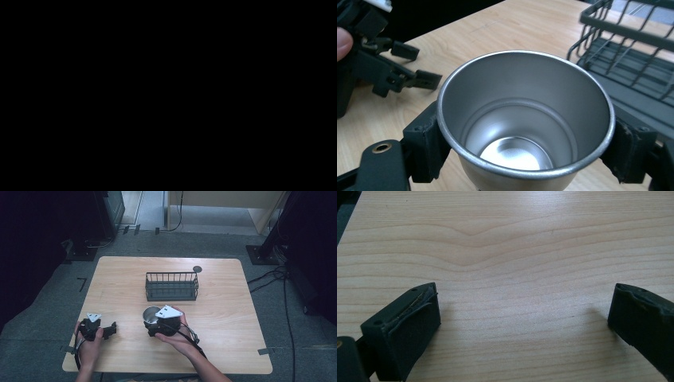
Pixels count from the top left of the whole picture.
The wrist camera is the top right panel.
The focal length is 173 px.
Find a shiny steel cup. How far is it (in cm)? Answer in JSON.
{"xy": [524, 119], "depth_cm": 12.6}
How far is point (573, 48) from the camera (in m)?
0.20
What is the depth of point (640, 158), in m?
0.06
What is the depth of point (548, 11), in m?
0.41
